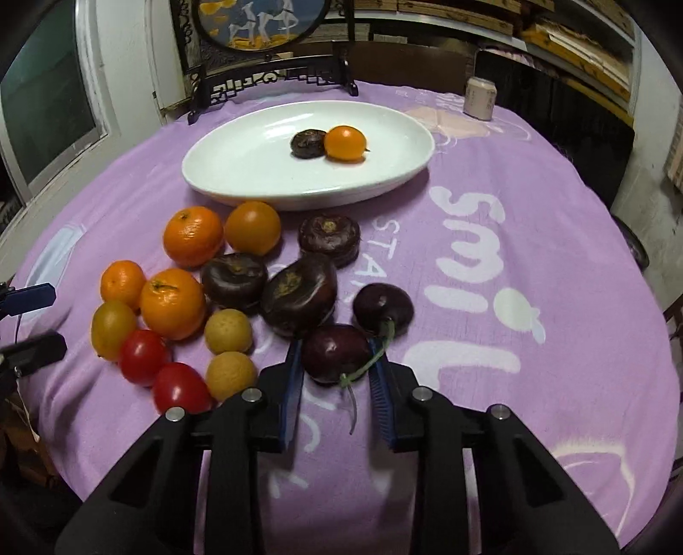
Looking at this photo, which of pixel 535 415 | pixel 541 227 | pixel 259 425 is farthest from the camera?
pixel 541 227

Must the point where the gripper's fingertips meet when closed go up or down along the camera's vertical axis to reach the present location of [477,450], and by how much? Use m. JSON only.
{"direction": "down", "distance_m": 0.019}

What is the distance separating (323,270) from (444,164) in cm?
21.7

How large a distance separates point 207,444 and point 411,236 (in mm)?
172

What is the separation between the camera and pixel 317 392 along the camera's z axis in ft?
0.378

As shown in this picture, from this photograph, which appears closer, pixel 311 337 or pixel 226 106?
pixel 311 337

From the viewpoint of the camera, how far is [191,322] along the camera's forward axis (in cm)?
12.2

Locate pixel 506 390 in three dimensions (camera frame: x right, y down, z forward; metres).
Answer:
(0.087, 0.058, 0.106)

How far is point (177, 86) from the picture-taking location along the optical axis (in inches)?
39.50

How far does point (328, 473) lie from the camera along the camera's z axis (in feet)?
0.290

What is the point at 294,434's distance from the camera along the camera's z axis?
10.1 cm

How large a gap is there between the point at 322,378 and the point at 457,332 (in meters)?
0.077

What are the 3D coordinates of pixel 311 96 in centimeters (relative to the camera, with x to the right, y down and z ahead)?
(-5.9, -40.3, 47.8)

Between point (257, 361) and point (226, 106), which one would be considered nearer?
point (257, 361)

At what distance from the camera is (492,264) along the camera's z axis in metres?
0.159

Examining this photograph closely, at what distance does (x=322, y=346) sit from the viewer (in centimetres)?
10.6

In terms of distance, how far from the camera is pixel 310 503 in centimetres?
7.8

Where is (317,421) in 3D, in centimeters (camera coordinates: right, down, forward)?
(-0.9, 6.4, 10.6)

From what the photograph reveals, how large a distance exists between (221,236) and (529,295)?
0.212m

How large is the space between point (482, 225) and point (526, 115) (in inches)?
118.12

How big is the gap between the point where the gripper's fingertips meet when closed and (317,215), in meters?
0.088

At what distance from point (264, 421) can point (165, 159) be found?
392 mm

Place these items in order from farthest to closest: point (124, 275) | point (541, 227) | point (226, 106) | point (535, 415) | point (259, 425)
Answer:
1. point (226, 106)
2. point (541, 227)
3. point (124, 275)
4. point (535, 415)
5. point (259, 425)

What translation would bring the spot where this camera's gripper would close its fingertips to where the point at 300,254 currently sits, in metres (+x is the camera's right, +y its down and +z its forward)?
(-0.026, -0.052, 0.042)

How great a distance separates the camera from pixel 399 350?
0.128m

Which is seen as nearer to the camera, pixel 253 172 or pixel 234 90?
pixel 253 172

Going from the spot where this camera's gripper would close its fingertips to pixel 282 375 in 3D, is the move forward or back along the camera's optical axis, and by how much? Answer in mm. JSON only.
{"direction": "back", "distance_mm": 38}
